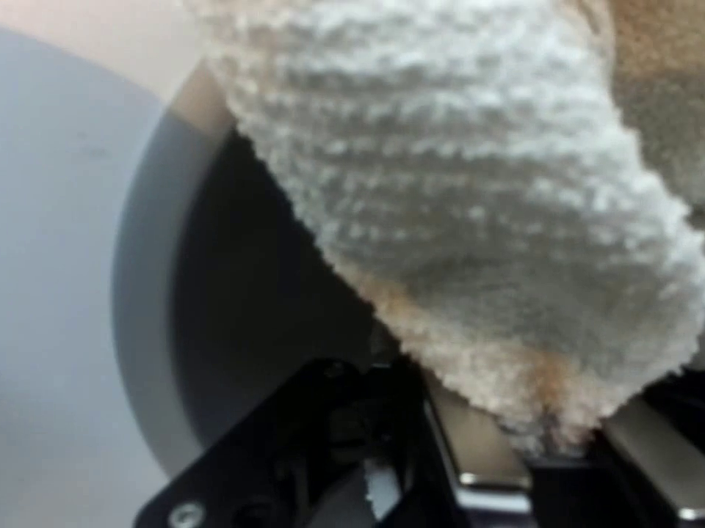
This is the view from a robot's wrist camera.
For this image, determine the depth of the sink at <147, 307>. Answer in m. 0.108
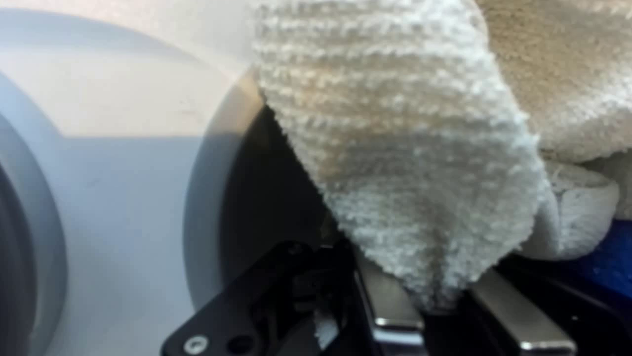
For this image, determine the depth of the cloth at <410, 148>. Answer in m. 0.082
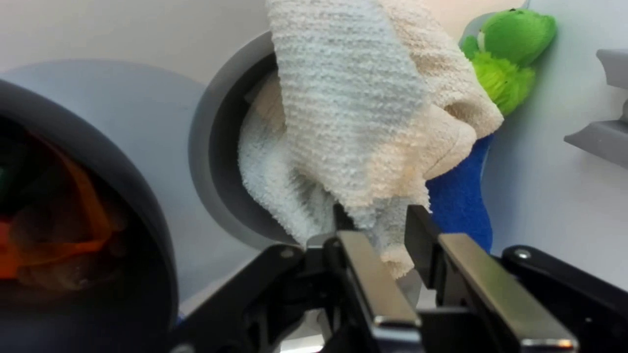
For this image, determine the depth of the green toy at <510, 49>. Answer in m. 0.197
